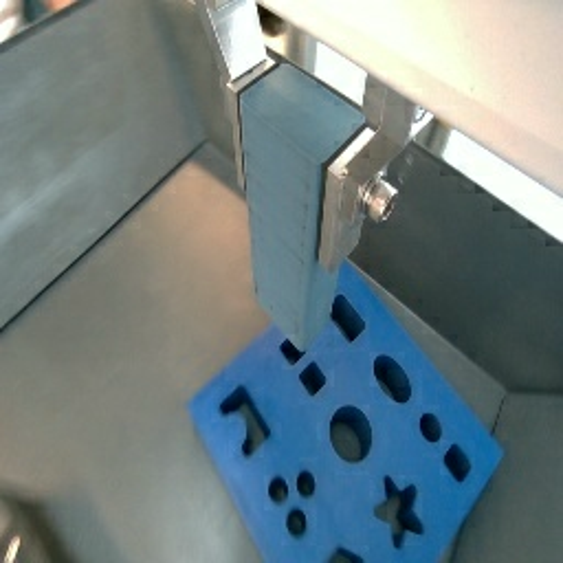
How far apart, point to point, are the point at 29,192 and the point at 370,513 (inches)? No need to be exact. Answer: 19
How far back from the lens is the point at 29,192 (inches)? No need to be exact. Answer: 17
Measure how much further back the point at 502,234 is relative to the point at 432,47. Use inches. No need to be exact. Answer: 11
